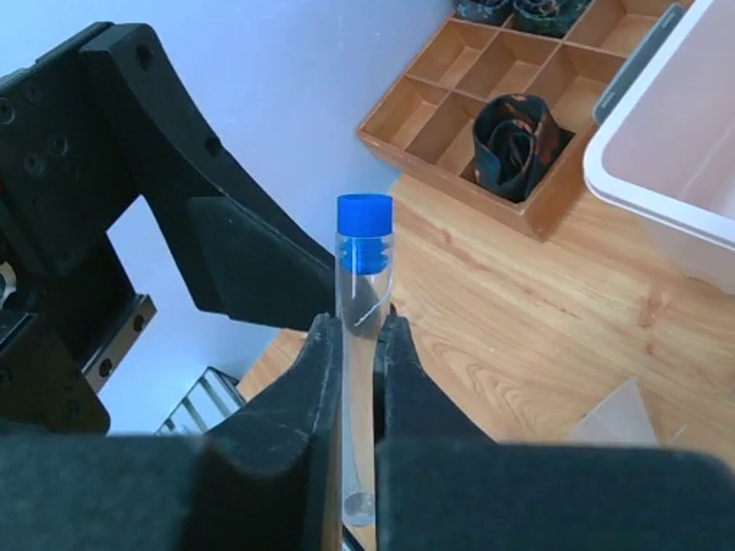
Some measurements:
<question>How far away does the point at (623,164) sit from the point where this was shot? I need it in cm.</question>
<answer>The camera sees the point at (623,164) at a depth of 38.7 centimetres.</answer>
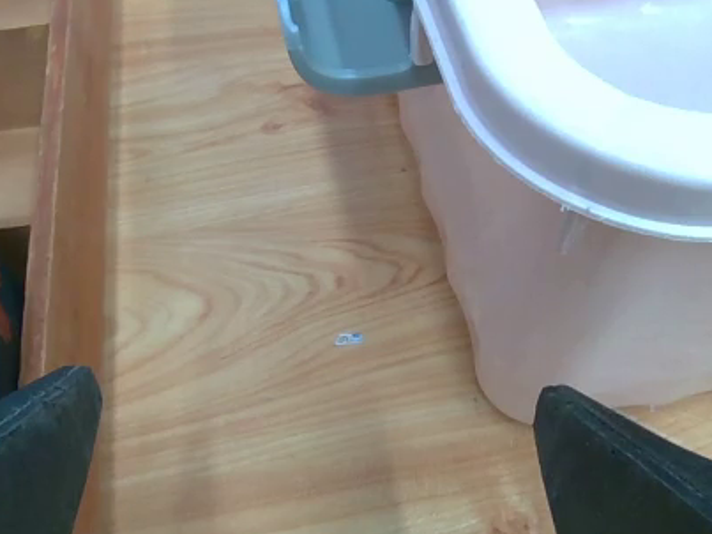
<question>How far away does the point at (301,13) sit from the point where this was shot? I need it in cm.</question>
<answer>The camera sees the point at (301,13) at a depth of 13.5 centimetres.</answer>
